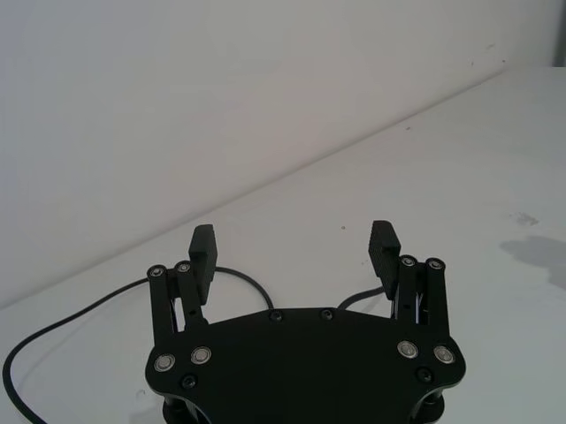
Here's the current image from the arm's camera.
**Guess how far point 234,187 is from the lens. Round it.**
Approximately 47 centimetres.

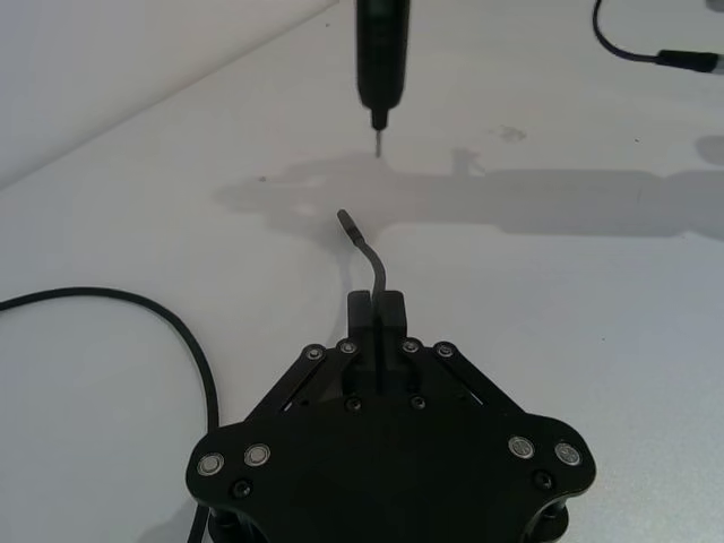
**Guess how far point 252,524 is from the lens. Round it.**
Approximately 8 centimetres.

